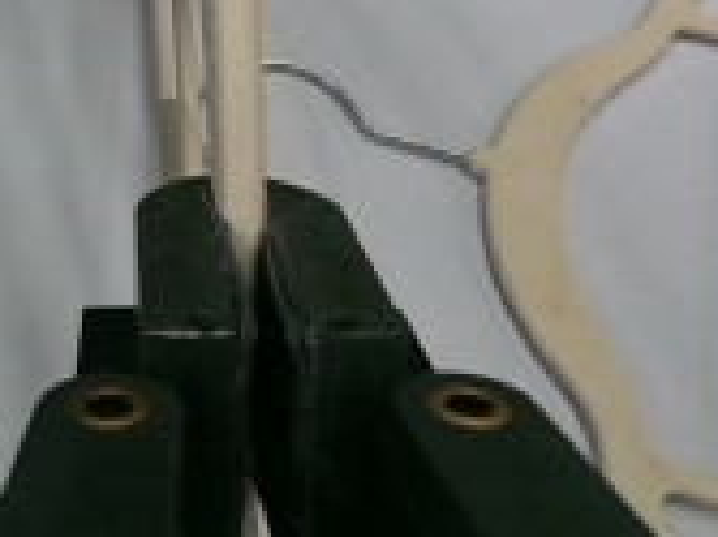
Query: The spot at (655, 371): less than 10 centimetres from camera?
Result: no
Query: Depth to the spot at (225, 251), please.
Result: 9.0 centimetres
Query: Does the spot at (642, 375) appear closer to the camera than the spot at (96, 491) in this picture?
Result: no
